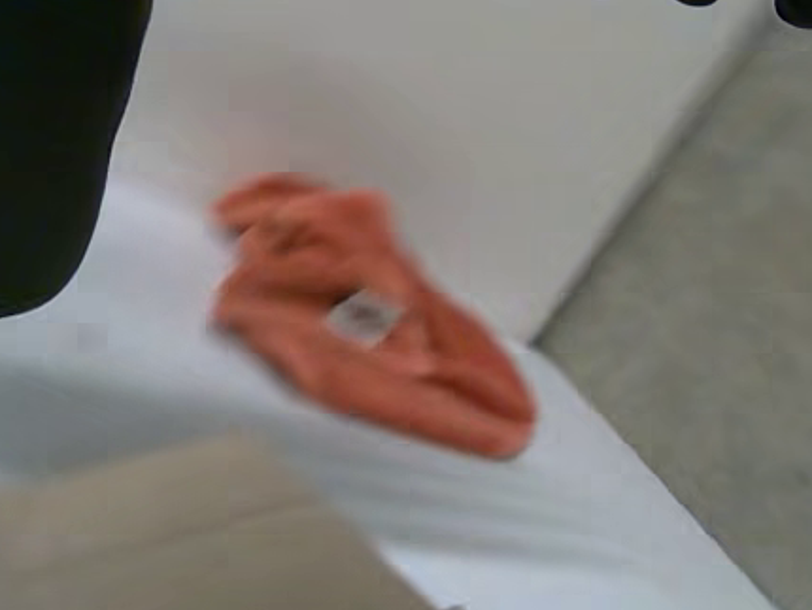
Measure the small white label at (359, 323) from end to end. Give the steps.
Real span ≈ 3.7 cm
Opposite edges: (349, 339), (378, 295)
Apparent span = √((378 - 349)² + (339 - 295)²) = 53 px
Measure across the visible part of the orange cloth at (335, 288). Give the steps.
Real span ≈ 34.0 cm
Opposite edges: (223, 199), (528, 440)
Apparent span = √((528 - 223)² + (440 - 199)²) = 389 px
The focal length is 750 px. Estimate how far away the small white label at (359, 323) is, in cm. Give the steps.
Depth = focal length × real span / apparent span = 750 × 3.7 / 53 = 52.4 cm
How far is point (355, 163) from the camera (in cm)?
72.1
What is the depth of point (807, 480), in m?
0.66
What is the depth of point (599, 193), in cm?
88.4
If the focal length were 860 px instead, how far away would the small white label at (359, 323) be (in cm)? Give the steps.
Depth = focal length × real span / apparent span = 860 × 3.7 / 53 = 60.0 cm
